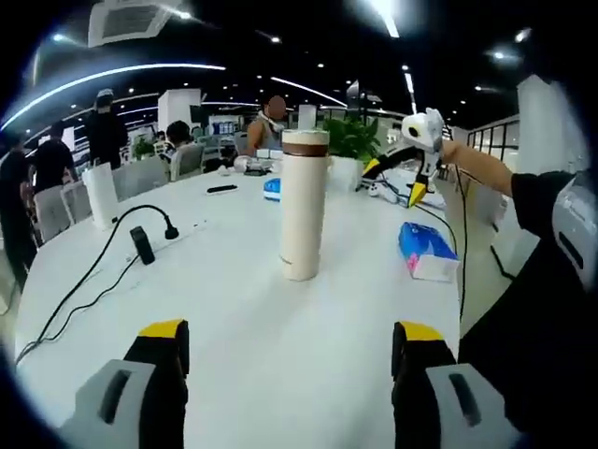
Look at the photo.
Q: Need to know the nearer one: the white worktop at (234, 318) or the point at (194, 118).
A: the white worktop at (234, 318)
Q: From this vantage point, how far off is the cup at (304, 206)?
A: 25 cm
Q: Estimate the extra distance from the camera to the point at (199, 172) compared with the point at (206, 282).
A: 152 cm
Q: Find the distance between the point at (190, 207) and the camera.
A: 57 cm
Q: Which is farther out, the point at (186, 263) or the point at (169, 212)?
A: the point at (169, 212)
